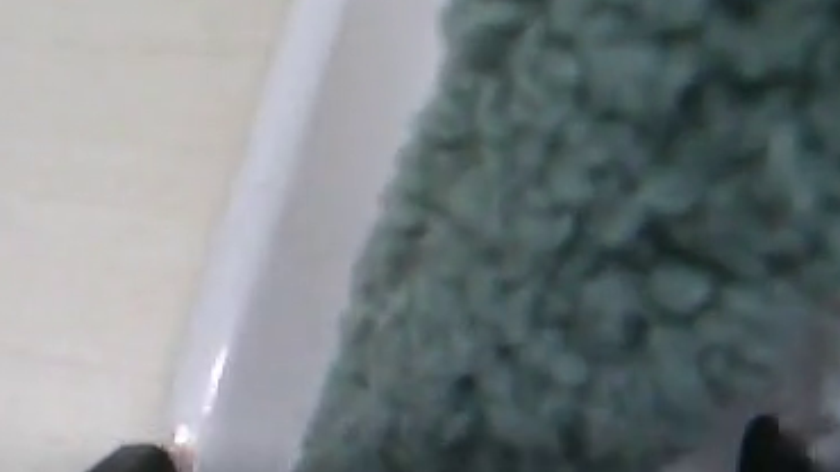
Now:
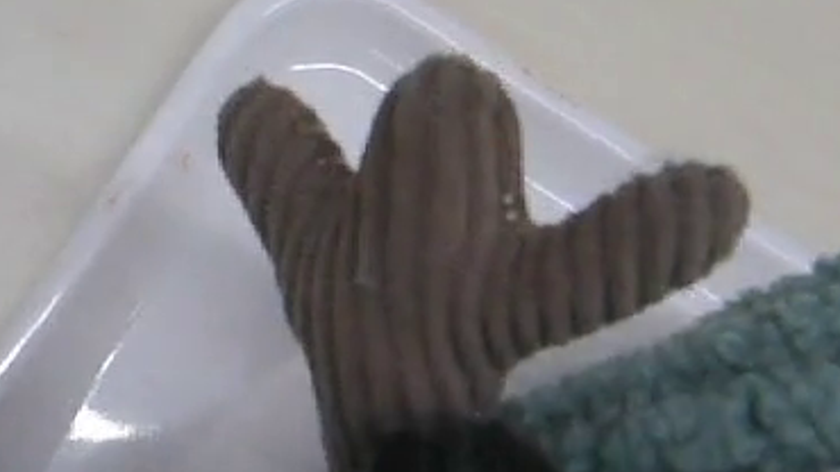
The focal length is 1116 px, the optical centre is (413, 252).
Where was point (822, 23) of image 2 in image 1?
out of view
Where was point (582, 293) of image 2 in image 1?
moved
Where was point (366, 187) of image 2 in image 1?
moved
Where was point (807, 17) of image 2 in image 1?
out of view
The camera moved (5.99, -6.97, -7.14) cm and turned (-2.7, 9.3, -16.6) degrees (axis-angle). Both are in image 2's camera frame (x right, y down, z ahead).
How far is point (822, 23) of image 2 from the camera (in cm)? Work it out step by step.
Match in image 1: out of view, so can't triangulate
Estimated depth: about 28.4 cm
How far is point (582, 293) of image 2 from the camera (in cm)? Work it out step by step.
Match in image 1: it moved, so can't triangulate
Estimated depth: about 11.9 cm
